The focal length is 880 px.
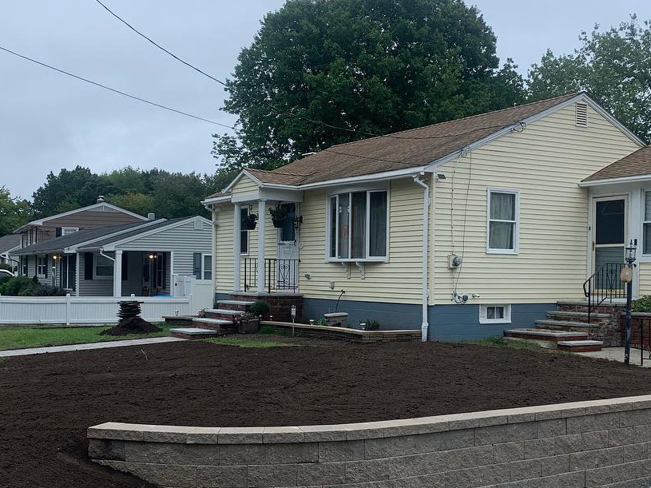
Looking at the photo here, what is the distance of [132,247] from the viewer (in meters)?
35.8

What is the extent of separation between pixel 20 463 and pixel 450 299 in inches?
414

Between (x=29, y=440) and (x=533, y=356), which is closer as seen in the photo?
(x=29, y=440)

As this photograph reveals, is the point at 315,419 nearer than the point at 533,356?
Yes

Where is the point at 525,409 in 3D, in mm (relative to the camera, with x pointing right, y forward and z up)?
(1738, 7561, -1438)

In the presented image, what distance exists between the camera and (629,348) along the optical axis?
14.4m

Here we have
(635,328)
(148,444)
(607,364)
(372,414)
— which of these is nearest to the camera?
(148,444)

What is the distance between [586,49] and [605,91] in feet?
12.6

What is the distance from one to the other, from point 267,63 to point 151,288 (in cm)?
1078

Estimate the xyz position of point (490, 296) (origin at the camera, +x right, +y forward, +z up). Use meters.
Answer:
(3.18, 16.81, -1.01)

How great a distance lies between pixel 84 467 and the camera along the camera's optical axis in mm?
6736

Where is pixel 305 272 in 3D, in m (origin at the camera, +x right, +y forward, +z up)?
(-0.44, 19.70, -0.64)

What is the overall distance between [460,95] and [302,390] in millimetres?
28118

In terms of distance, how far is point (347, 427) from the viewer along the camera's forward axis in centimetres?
668

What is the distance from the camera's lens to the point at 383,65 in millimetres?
35599

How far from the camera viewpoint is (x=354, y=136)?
120 ft

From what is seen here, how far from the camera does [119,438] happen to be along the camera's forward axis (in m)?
6.67

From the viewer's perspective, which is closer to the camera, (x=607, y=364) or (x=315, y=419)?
(x=315, y=419)

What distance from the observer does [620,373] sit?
35.6ft

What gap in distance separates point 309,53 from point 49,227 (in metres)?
22.3

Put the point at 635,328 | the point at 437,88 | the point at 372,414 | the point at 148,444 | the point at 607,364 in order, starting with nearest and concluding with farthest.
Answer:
the point at 148,444 < the point at 372,414 < the point at 607,364 < the point at 635,328 < the point at 437,88

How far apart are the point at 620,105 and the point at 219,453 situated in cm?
3946

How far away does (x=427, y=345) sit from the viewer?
12971 mm
